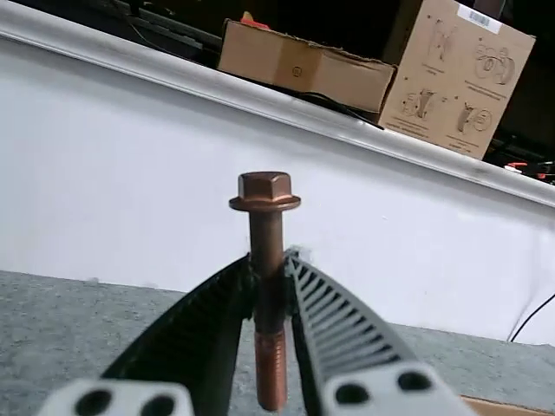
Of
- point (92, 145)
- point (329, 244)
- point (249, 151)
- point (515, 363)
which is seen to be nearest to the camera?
point (92, 145)

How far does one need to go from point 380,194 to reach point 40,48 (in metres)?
0.424

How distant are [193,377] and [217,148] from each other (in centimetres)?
39.1

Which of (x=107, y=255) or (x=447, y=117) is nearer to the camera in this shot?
(x=107, y=255)

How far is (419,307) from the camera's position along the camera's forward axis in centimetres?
60.7

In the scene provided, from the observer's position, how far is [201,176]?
455 millimetres

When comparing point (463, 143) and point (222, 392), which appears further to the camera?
point (463, 143)

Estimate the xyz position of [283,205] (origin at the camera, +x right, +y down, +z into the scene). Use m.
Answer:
(0.001, -0.001, 0.110)

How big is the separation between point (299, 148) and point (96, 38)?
245 millimetres

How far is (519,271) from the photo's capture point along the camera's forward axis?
65.4 centimetres

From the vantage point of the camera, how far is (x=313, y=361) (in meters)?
0.080

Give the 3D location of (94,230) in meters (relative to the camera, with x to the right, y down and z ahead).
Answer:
(-0.205, 0.025, 0.435)

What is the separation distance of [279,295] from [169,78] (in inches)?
13.79

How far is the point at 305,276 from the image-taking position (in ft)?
0.368

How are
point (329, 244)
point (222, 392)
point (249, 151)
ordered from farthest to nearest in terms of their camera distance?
point (329, 244)
point (249, 151)
point (222, 392)

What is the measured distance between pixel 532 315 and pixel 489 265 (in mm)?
156

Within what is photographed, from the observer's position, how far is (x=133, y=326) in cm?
39.4

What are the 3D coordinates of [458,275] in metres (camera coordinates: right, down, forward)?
(0.281, 0.105, 0.615)

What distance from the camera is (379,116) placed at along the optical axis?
0.521m

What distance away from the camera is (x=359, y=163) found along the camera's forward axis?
0.518 metres

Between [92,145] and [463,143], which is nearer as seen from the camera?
[92,145]

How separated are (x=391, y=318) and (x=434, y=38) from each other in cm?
40.3

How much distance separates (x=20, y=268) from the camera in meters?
0.420
